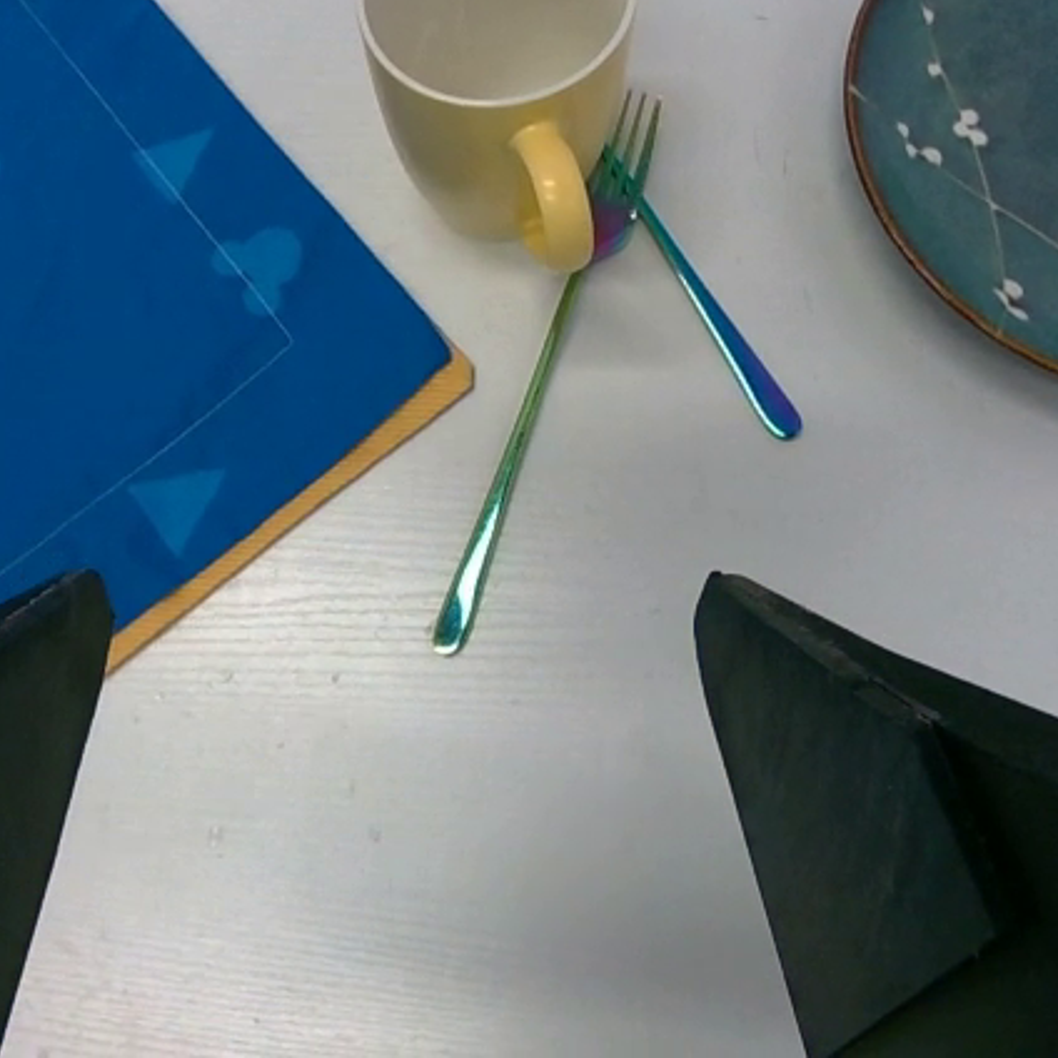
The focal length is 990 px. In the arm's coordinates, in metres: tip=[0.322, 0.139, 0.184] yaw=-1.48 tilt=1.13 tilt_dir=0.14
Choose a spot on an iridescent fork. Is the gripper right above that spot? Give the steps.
Iridescent fork: pixel (744, 355)
Going straight down, the gripper lands at: (465, 667)
Error right in the image ≈ 0.100 m
Error up in the image ≈ 0.105 m
Image right, in the arm's axes = (cos(yaw), sin(yaw)) = (cos(-1.48), sin(-1.48)) = (0.091, -0.996)
Image up, in the arm's axes = (-sin(yaw), cos(yaw)) = (0.996, 0.091)
Move = error right * image right + error up * image up = 0.100 * (0.091, -0.996) + 0.105 * (0.996, 0.091) = (0.114, -0.090) m
New position = tip + move = (0.322, 0.139) + (0.114, -0.090) = (0.436, 0.049) m
Length of the move = sqrt(0.114^2 + (-0.090)^2) = 0.145 m
Lined up (within 0.02 m)? 0.145 >= 0.02, so no
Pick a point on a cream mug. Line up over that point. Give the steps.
Cream mug: pixel (492, 48)
Going straight down, the gripper lands at: (465, 667)
Error right in the image ≈ 0.017 m
Error up in the image ≈ 0.199 m
Image right, in the arm's axes = (cos(yaw), sin(yaw)) = (cos(-1.48), sin(-1.48)) = (0.091, -0.996)
Image up, in the arm's axes = (-sin(yaw), cos(yaw)) = (0.996, 0.091)
Move = error right * image right + error up * image up = 0.017 * (0.091, -0.996) + 0.199 * (0.996, 0.091) = (0.200, 0.001) m
New position = tip + move = (0.322, 0.139) + (0.200, 0.001) = (0.522, 0.140) m
Length of the move = sqrt(0.200^2 + 0.001^2) = 0.200 m
Lined up already (within 0.02 m)? 0.200 >= 0.02, so no
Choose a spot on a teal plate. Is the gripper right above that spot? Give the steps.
Teal plate: pixel (1054, 133)
Going straight down, the gripper lands at: (465, 667)
Error right in the image ≈ 0.211 m
Error up in the image ≈ 0.180 m
Image right, in the arm's axes = (cos(yaw), sin(yaw)) = (cos(-1.48), sin(-1.48)) = (0.091, -0.996)
Image up, in the arm's axes = (-sin(yaw), cos(yaw)) = (0.996, 0.091)
Move = error right * image right + error up * image up = 0.211 * (0.091, -0.996) + 0.180 * (0.996, 0.091) = (0.198, -0.194) m
New position = tip + move = (0.322, 0.139) + (0.198, -0.194) = (0.520, -0.055) m
Length of the move = sqrt(0.198^2 + (-0.194)^2) = 0.277 m
Lined up (within 0.02 m)? 0.277 >= 0.02, so no
